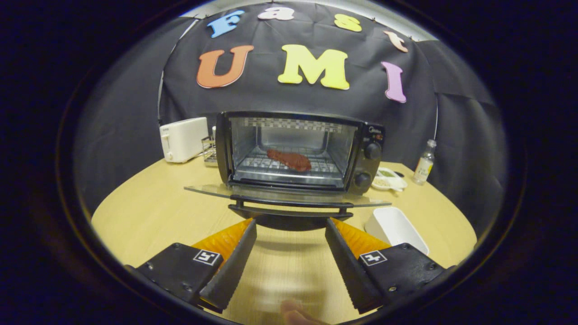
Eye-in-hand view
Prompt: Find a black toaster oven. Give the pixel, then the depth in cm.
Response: (370, 135), 25.4 cm

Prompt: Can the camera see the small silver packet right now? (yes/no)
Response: No

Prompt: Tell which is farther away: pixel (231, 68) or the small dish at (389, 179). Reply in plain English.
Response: Between the small dish at (389, 179) and pixel (231, 68), the one that lies farther from the camera is pixel (231, 68).

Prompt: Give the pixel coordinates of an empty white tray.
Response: (397, 228)

